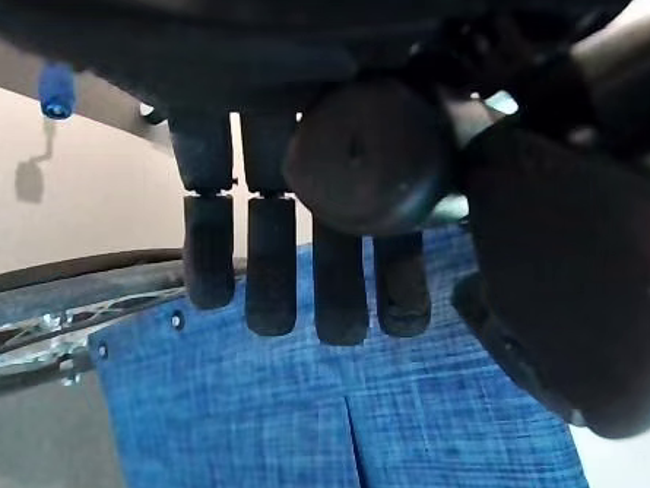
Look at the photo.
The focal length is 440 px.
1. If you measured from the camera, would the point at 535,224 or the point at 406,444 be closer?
The point at 535,224.
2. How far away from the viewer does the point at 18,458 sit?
Approximately 54.7 centimetres.
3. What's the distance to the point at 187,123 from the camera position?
Approximately 11.6 centimetres.
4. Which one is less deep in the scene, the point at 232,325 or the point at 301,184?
The point at 301,184.
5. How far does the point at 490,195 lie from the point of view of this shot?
Approximately 7.2 centimetres.
